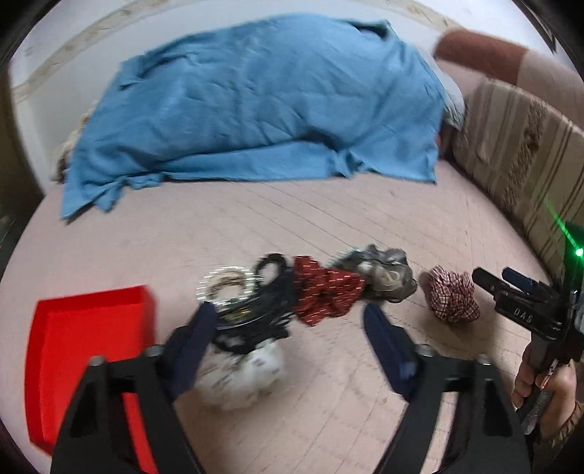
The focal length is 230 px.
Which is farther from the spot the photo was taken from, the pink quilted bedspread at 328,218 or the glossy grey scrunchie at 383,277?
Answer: The pink quilted bedspread.
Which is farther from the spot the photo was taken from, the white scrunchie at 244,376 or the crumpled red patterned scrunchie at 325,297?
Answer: The crumpled red patterned scrunchie.
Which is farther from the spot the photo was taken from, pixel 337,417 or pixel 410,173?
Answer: Pixel 410,173.
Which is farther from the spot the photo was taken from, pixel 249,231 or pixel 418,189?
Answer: Pixel 418,189.
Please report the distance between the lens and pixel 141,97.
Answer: Roughly 386 millimetres.
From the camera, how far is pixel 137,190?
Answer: Roughly 407 millimetres.
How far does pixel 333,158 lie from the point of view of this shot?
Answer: Roughly 454 millimetres.
